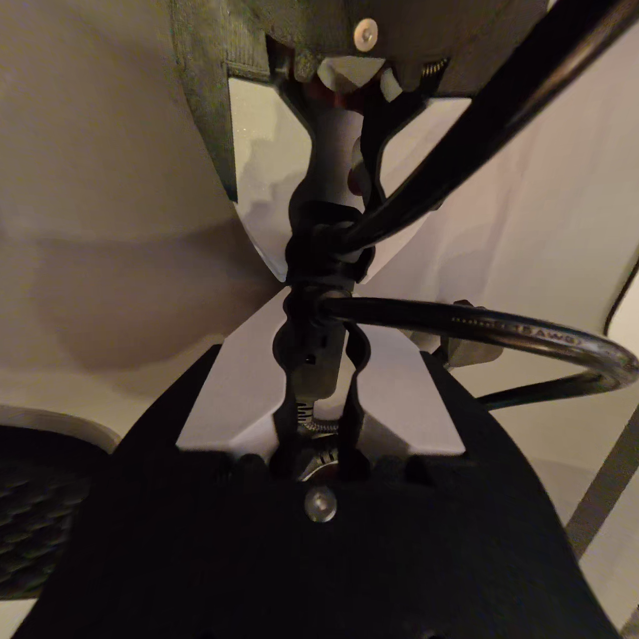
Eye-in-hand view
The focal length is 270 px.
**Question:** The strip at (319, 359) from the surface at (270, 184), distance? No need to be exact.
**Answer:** 9 centimetres.

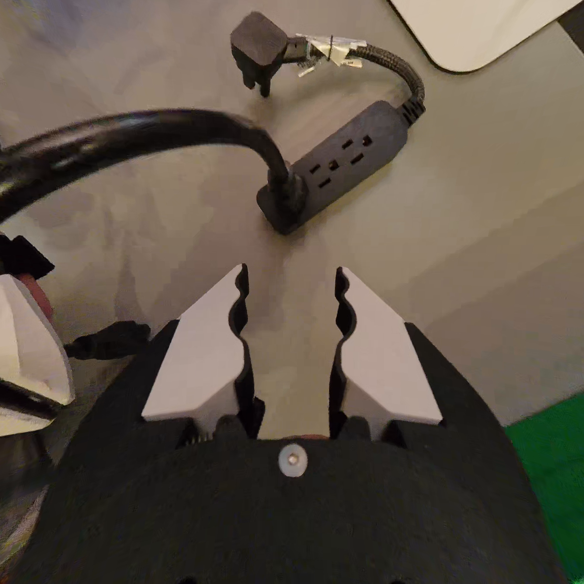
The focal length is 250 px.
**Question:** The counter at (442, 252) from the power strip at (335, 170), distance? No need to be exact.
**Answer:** 11 centimetres.

